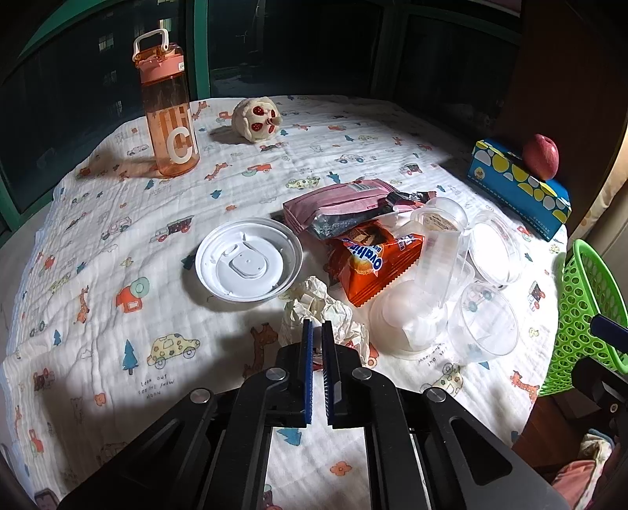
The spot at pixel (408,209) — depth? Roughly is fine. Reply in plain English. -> Roughly 22 cm from the viewpoint.
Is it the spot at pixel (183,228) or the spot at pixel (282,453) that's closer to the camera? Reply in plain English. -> That's the spot at pixel (282,453).
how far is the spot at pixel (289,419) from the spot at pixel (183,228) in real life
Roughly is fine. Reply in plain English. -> Looks like 25 cm.
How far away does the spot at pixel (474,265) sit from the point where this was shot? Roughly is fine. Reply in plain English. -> 23 cm, roughly.
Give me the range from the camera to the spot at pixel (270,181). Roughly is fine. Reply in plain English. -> Depth: 31 cm.
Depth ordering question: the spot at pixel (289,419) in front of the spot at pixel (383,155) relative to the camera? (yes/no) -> Yes
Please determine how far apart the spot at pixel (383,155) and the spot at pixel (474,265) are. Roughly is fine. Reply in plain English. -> Best guess: 27 cm.
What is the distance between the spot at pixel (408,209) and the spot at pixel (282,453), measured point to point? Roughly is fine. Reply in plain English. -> 23 cm
